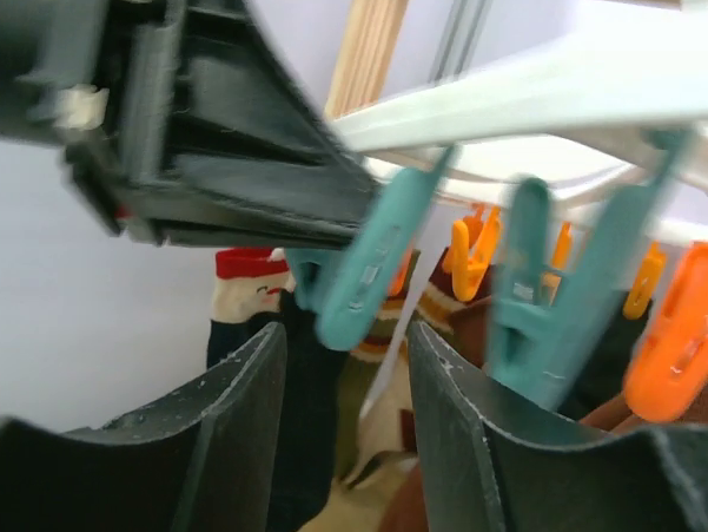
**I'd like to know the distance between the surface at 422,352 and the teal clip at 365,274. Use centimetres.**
3.6 centimetres.

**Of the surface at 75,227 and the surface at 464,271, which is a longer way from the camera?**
The surface at 75,227.

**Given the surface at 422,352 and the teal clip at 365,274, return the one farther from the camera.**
The teal clip at 365,274.

